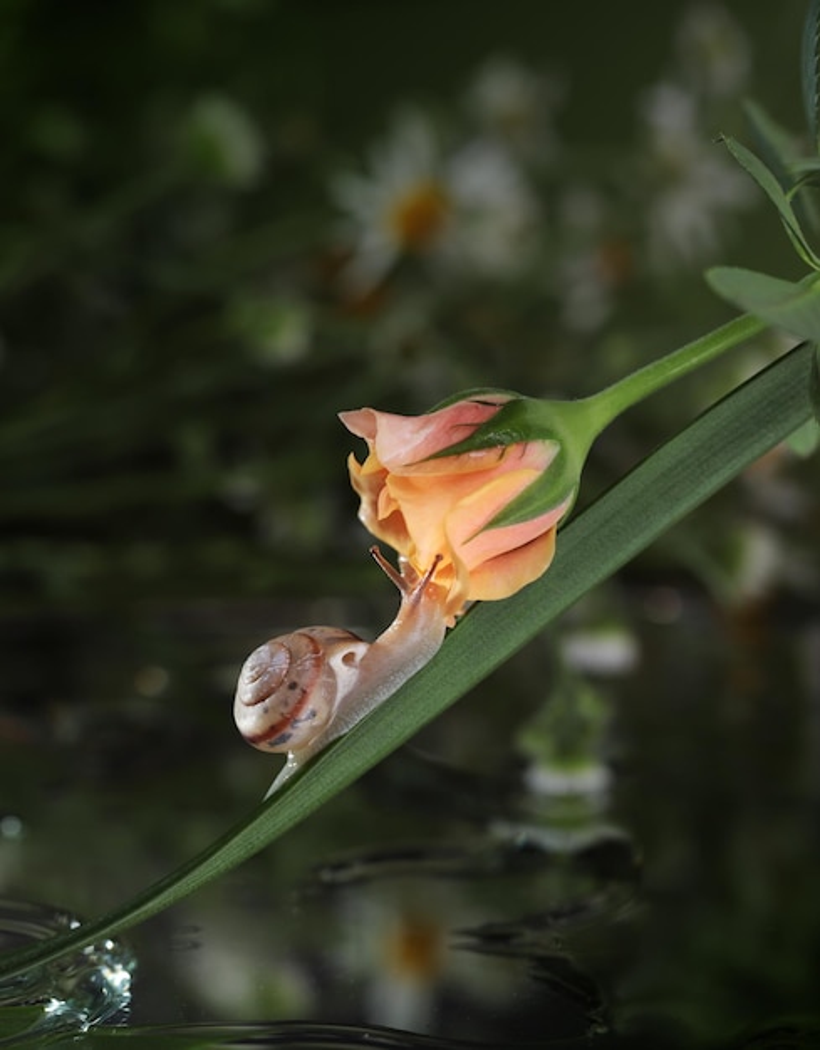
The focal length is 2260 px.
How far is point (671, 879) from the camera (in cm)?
37.4
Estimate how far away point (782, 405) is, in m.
0.262
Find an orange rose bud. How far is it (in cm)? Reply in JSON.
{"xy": [455, 497], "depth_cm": 25.3}
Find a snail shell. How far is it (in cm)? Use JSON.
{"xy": [295, 686], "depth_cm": 24.9}
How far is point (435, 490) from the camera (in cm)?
25.2
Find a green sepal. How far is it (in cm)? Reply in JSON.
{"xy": [534, 428], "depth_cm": 25.9}
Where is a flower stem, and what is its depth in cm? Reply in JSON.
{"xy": [668, 369], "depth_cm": 25.5}
